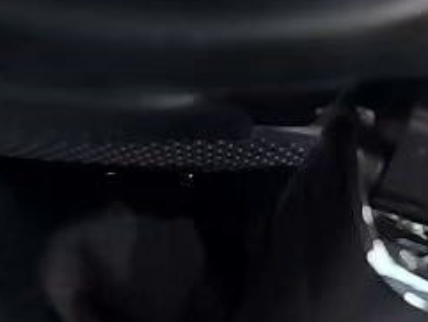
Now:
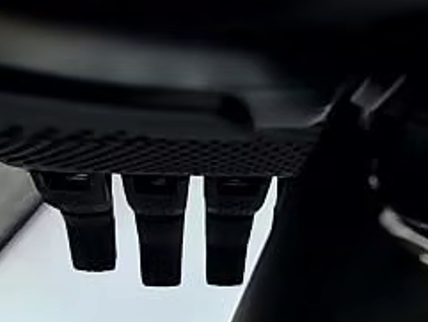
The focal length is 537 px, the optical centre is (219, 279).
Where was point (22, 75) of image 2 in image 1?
on the gripper
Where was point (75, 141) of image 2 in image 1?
on the gripper
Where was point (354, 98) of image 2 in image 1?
on the gripper
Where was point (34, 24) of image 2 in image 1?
on the gripper
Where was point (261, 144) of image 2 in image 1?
on the gripper
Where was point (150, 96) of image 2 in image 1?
on the gripper
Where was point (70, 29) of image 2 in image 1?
on the gripper
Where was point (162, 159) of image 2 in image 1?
on the gripper
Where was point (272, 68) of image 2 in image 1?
on the gripper
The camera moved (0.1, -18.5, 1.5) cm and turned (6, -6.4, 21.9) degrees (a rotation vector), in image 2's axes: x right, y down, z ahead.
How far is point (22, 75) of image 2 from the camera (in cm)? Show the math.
In image 1: it moves with the camera, so can't triangulate
Depth by eye ~ 6.1 cm
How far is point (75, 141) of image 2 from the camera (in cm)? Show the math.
In image 1: it moves with the camera, so can't triangulate
Depth by eye ~ 7.8 cm
